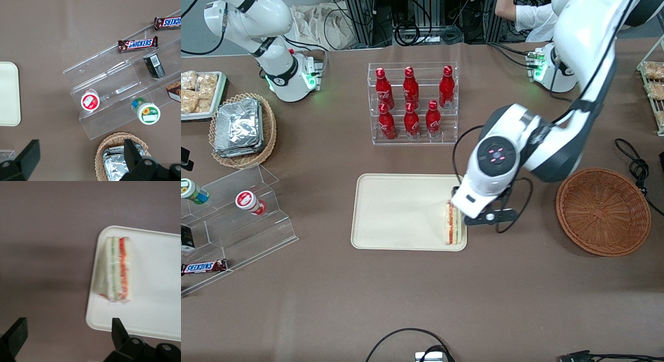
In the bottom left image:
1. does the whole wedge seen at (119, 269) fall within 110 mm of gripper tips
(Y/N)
N
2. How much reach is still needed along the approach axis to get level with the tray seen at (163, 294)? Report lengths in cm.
About 19.4 cm along the axis.
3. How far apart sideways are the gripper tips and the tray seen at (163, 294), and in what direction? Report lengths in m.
0.217 m right, more or less.
